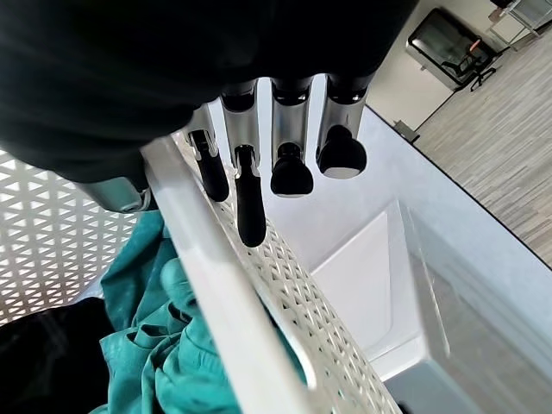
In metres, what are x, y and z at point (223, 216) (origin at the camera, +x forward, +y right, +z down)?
(0.131, -0.019, -0.002)

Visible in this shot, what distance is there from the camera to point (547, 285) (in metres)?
0.60

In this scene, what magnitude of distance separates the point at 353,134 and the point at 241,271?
0.238ft

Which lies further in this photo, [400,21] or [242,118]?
[242,118]

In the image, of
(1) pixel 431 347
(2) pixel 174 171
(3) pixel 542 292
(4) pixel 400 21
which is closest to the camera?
(4) pixel 400 21

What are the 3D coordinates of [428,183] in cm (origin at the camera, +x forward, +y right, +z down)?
(65.4, 39.8, -8.8)

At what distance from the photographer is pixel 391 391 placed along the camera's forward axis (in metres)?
0.28

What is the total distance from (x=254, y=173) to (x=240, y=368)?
0.261 ft

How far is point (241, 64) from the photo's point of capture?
2.50 inches

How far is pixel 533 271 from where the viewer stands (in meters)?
0.60

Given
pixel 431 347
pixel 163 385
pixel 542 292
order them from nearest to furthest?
pixel 163 385 < pixel 431 347 < pixel 542 292

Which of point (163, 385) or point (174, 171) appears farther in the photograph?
point (163, 385)

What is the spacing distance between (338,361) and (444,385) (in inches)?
7.43

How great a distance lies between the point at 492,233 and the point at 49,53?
2.651ft

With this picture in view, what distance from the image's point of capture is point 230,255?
92 millimetres

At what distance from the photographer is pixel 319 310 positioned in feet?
0.58

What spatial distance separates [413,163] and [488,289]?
33.9 cm

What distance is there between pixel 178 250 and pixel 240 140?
63mm

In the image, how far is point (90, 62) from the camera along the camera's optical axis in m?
0.04

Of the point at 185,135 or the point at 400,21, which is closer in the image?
the point at 400,21

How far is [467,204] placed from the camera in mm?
629

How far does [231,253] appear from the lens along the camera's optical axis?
9.3 centimetres

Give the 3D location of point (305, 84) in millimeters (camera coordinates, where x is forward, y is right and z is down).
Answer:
(95, 15, -47)
